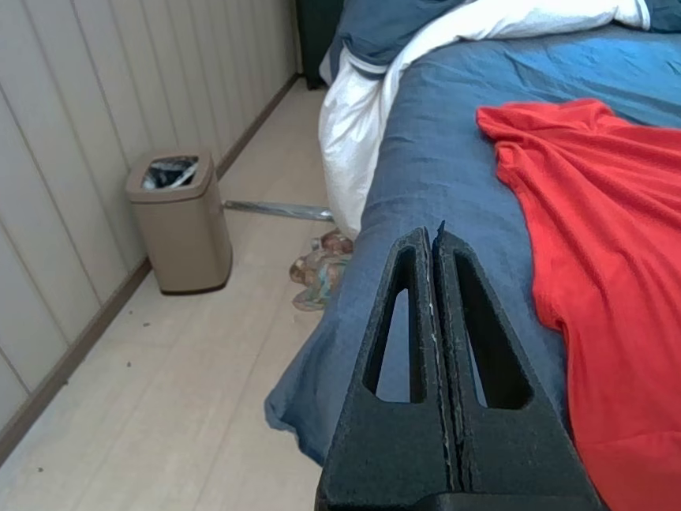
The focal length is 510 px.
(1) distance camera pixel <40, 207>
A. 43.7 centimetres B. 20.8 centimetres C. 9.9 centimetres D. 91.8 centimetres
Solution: D
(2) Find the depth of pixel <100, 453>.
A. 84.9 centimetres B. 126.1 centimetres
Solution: A
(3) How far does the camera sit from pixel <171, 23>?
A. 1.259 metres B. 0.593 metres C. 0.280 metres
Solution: A
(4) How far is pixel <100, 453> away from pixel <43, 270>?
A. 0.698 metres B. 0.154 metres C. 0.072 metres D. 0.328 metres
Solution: D
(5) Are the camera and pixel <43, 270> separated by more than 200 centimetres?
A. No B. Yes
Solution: A
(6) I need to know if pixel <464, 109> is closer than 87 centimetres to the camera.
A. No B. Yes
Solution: B
